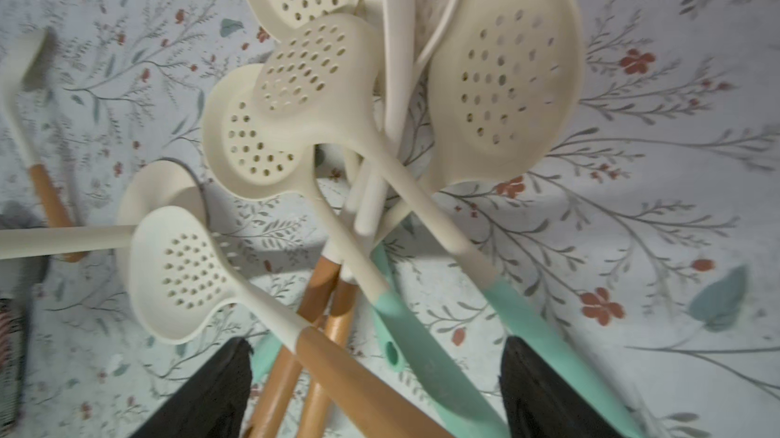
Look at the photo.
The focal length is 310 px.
Question: Which direction and how far sideways to align the fingertips with the wooden handle at <264, 424>? Tell me briefly.
Answer: 6.9 centimetres left to line up with the wooden handle at <264, 424>.

Question: In the approach direction, what's the distance between the fingertips and the wooden handle at <264, 424>? Tell me briefly.
Answer: I'd say 4.6 centimetres.

Question: To point directly at the wooden handle at <264, 424>, which way does the arm need to shift in the wrist camera view, upward or downward? Tell me briefly.
Answer: The gripper should go down.

